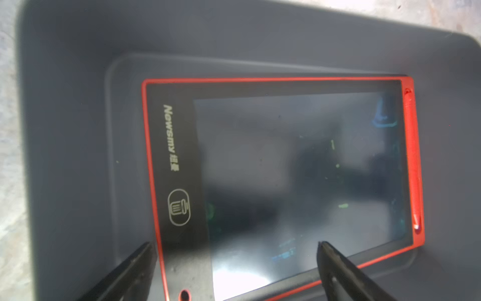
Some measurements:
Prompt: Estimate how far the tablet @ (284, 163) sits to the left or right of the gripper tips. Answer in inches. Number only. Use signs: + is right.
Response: 1.6

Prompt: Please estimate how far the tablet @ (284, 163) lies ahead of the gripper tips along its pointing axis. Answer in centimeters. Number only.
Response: 5.9

